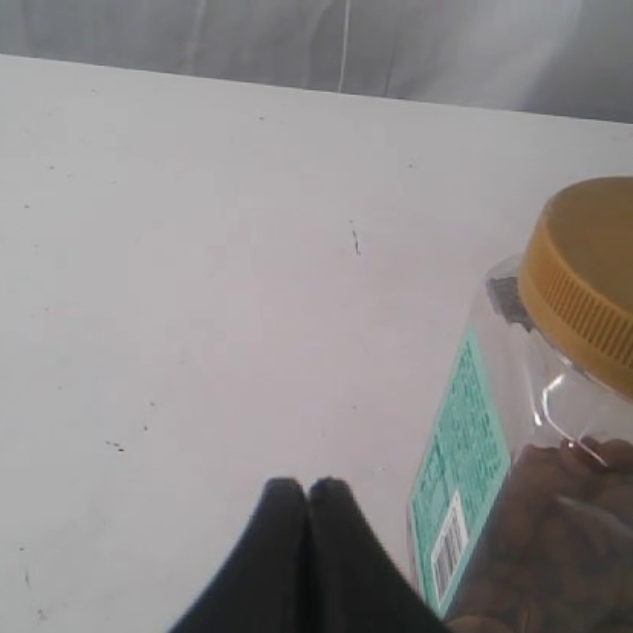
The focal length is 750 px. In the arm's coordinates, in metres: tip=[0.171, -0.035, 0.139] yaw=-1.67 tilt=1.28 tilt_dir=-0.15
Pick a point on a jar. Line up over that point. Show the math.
Jar: pixel (590, 460)
Where the gripper would land: below the picture
Gap right in the picture ≈ 0.073 m
Gap up in the picture ≈ 0.051 m
Picture right, in the arm's axes = (cos(yaw), sin(yaw)) = (cos(-1.67), sin(-1.67)) = (-0.099, -0.995)
Picture up, in the arm's axes = (-sin(yaw), cos(yaw)) = (0.995, -0.099)
Move = gap right × picture right + gap up × picture up = 0.073 × (-0.099, -0.995) + 0.051 × (0.995, -0.099) = (0.044, -0.078) m
Goal = tip + move = (0.171, -0.035) + (0.044, -0.078) = (0.215, -0.113) m
Distance to move = √(0.044² + (-0.078)²) = 0.090 m
Lined up already (within 0.02 m)? 0.090 ≥ 0.02, so no
